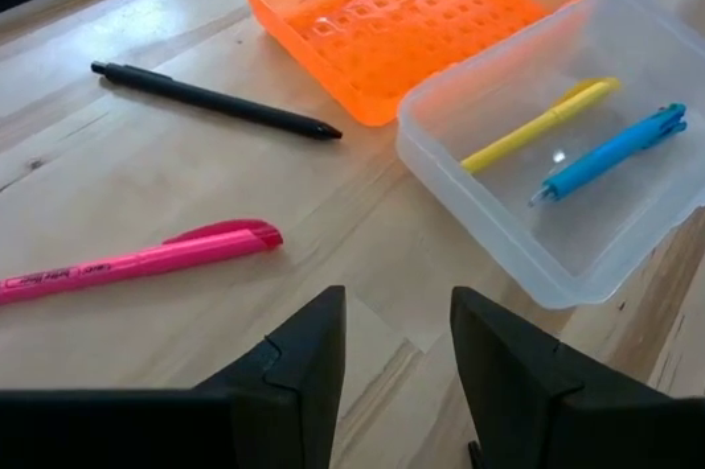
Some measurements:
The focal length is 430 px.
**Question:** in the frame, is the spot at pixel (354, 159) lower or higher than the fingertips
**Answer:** Higher

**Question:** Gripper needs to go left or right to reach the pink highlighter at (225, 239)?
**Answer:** Left

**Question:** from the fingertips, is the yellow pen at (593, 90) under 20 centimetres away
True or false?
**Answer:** False

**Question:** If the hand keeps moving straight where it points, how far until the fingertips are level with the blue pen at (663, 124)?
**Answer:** 17.7 centimetres

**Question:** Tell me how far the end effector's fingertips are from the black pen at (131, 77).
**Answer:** 21.7 centimetres

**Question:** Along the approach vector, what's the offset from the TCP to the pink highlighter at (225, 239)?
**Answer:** 8.6 centimetres

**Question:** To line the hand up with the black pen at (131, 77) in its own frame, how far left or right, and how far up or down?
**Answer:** Left: 14.1 centimetres, up: 5.7 centimetres

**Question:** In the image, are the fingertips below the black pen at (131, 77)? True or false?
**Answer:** True

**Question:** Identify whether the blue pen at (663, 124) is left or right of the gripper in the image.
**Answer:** Right

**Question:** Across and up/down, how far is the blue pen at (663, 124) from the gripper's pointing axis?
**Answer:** Right: 17.5 centimetres, up: 3.0 centimetres

